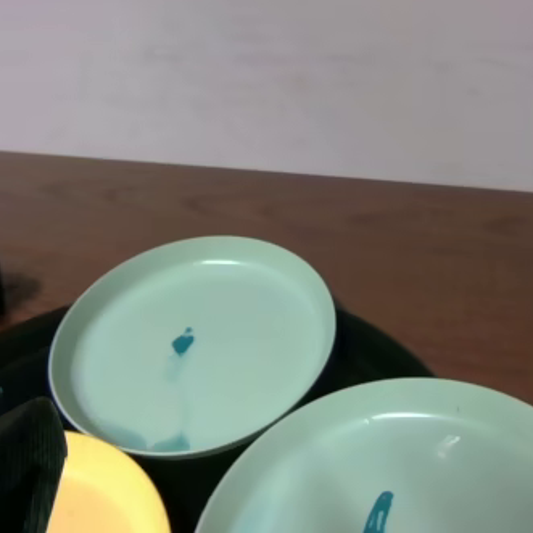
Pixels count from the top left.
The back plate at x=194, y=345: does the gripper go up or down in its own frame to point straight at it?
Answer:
down
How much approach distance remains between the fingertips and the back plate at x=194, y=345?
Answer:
22.1cm
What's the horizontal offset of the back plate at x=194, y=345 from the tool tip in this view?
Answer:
left 7.6cm
